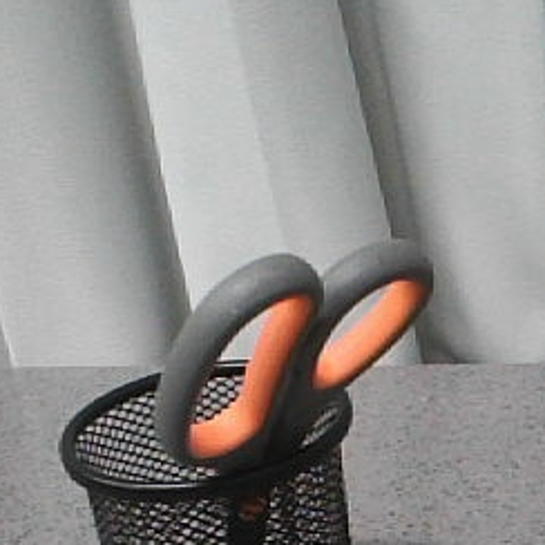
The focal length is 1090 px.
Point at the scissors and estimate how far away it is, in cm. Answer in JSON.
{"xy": [300, 365], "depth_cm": 27.6}
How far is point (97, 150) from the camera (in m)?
0.610
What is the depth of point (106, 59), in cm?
60.1
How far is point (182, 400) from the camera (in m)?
0.257
